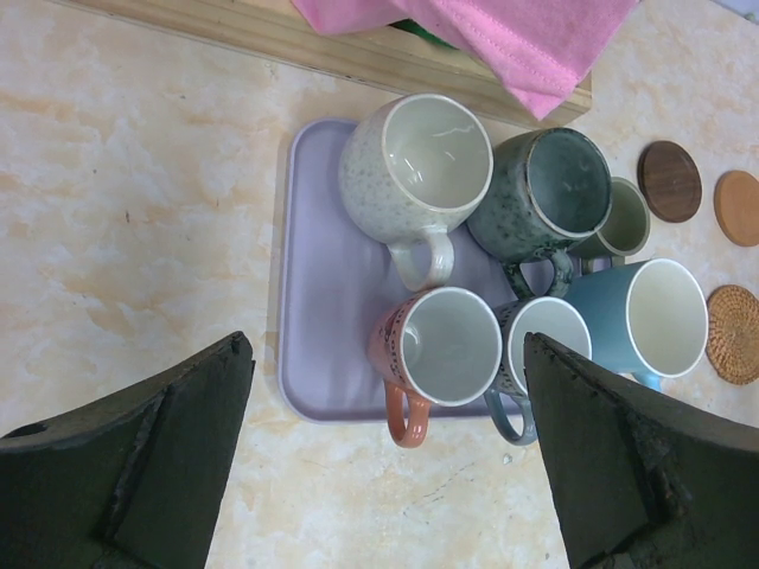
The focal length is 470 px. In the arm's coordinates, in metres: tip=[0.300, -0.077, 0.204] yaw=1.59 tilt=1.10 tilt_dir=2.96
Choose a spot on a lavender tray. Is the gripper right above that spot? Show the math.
Lavender tray: at (314, 296)
Where the gripper would land: (293, 360)
Gap right in the picture ≈ 0.013 m
Gap up in the picture ≈ 0.045 m
Picture right, in the arm's axes = (cos(yaw), sin(yaw)) = (cos(1.59), sin(1.59)) = (-0.019, 1.000)
Picture up, in the arm's axes = (-sin(yaw), cos(yaw)) = (-1.000, -0.019)
Move = gap right * picture right + gap up * picture up = 0.013 * (-0.019, 1.000) + 0.045 * (-1.000, -0.019) = (-0.045, 0.012) m
New position = tip + move = (0.300, -0.077) + (-0.045, 0.012) = (0.255, -0.065) m
Length of the move = sqrt((-0.045)^2 + 0.012^2) = 0.047 m
Lined up (within 0.02 m)? 0.047 >= 0.02, so no
